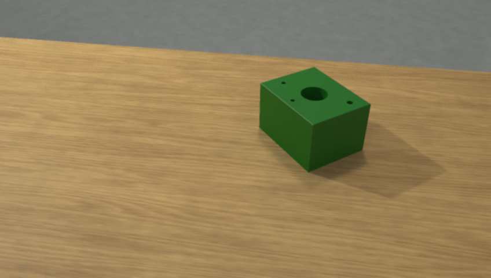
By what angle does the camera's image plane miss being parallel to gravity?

Approx. 36°

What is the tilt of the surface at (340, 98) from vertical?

Approx. 90°

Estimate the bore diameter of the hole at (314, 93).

Approx. 29 mm

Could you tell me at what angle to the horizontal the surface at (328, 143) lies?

Approx. 90°

